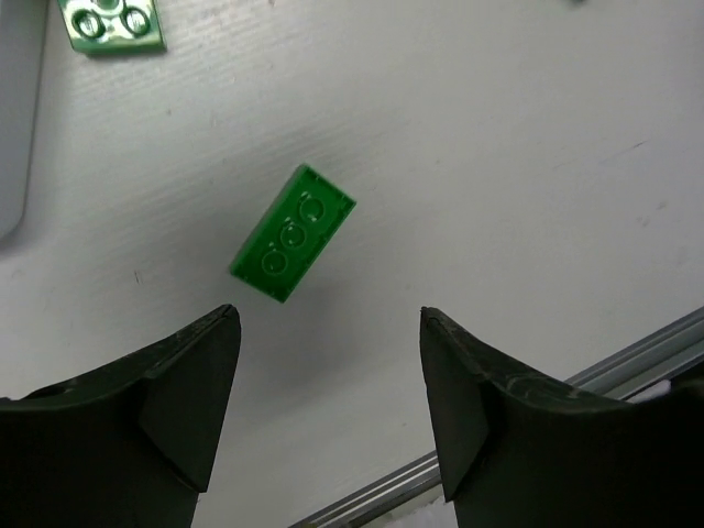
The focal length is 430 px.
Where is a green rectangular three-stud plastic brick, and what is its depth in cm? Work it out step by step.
Location: (306, 213)
Edge pixels: (253, 286), (329, 182)
Size in the image = sqrt((329 - 253)^2 + (286 - 182)^2) = 129 px
Real size: about 6.3 cm
Depth = focal length * real size / size in the image = 430 * 6.3 / 129 = 21.0 cm
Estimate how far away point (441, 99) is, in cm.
22.0
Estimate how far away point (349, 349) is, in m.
0.257
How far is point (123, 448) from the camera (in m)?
0.073
